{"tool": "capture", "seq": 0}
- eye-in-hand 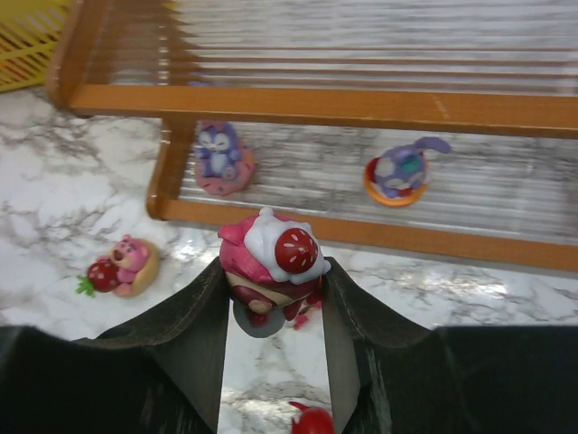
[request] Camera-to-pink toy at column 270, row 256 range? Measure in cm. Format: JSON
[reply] {"result_cm": 10.8}
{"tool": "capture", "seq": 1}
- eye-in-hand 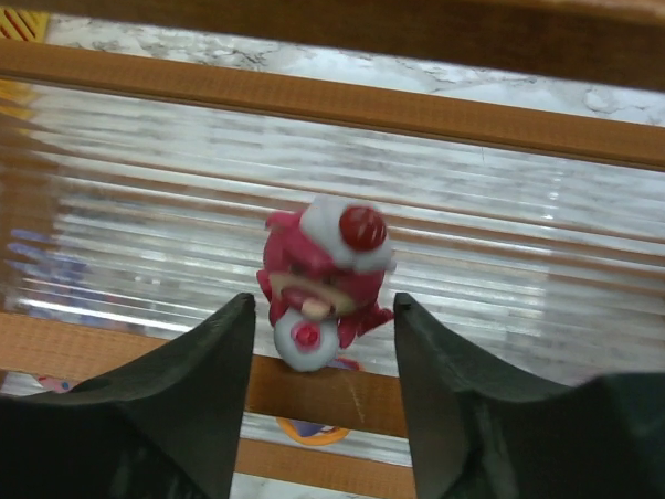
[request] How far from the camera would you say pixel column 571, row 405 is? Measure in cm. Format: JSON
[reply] {"result_cm": 4.1}
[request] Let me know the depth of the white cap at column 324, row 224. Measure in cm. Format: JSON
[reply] {"result_cm": 11.3}
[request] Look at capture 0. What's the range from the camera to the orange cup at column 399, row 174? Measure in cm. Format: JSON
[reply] {"result_cm": 25.3}
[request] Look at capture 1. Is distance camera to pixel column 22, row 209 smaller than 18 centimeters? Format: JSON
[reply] {"result": false}
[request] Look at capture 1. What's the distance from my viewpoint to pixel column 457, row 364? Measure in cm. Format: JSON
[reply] {"result_cm": 8.4}
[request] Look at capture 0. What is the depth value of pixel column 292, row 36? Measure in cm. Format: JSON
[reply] {"result_cm": 41.9}
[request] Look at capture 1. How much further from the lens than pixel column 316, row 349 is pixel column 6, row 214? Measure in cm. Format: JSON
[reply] {"result_cm": 16.4}
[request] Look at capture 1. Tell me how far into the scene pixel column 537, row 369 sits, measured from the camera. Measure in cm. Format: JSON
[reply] {"result_cm": 30.5}
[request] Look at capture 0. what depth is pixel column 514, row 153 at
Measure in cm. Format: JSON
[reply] {"result_cm": 32.9}
